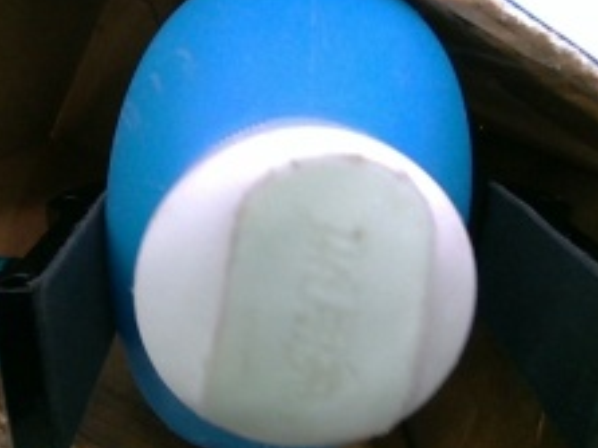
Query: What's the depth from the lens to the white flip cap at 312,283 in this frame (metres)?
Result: 0.065 m
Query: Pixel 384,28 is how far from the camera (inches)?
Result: 3.2 in
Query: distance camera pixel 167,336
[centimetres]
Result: 6.7 cm
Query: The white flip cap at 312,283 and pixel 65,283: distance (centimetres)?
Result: 3.4 cm
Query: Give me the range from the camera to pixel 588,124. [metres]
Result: 0.101 m
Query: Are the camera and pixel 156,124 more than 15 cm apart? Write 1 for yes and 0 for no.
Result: 0
